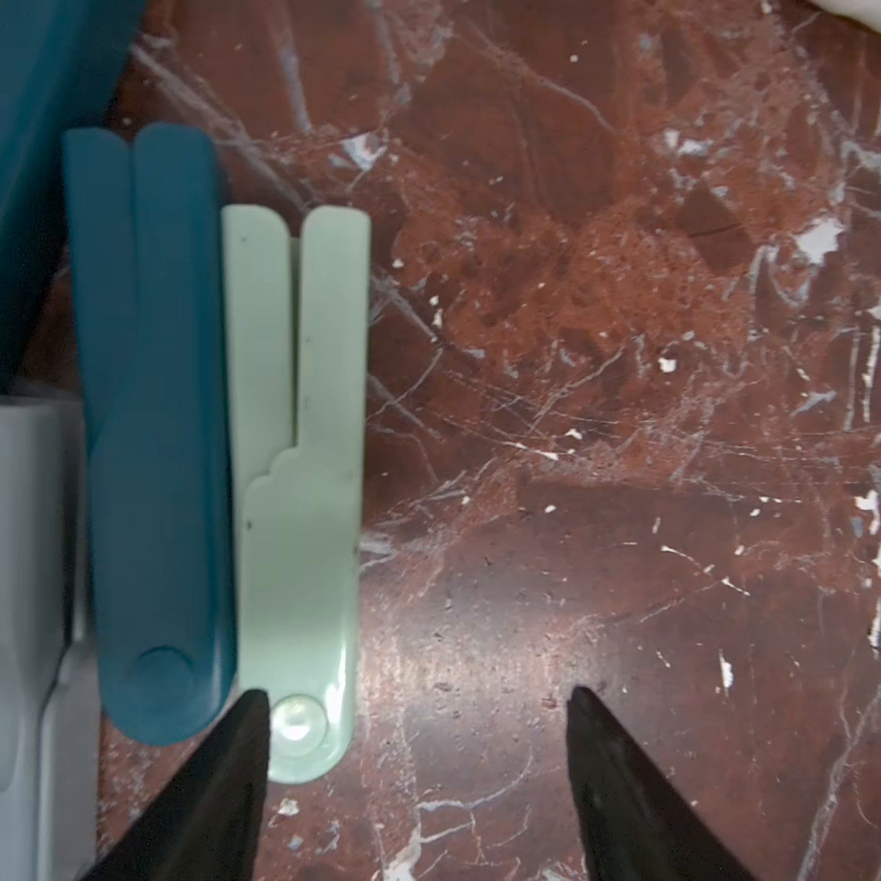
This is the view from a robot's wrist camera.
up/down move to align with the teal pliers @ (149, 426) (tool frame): 3.6 cm up
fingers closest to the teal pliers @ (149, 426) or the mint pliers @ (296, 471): the mint pliers
